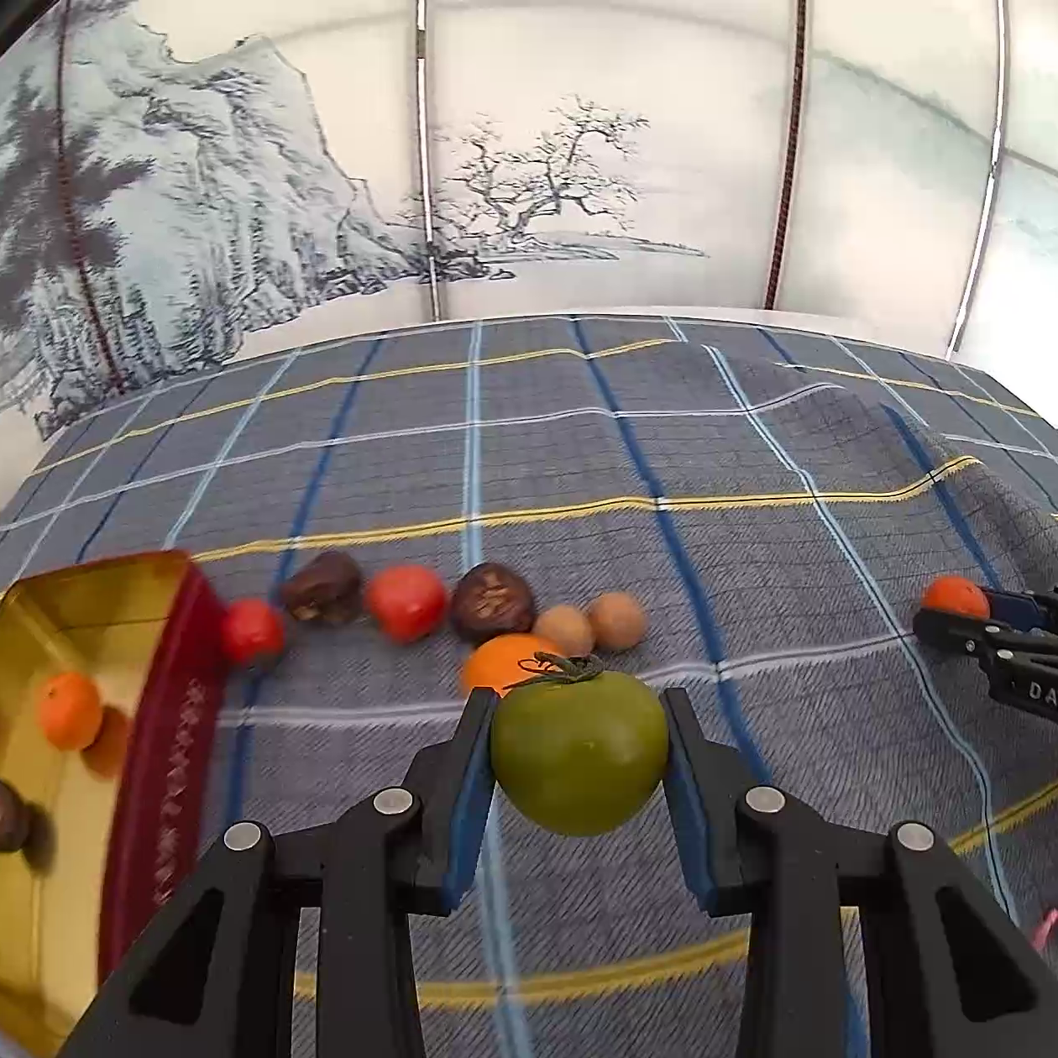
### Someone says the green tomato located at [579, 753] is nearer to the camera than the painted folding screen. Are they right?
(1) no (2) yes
(2) yes

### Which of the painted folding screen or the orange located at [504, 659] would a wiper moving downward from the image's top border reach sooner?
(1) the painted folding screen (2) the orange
(1) the painted folding screen

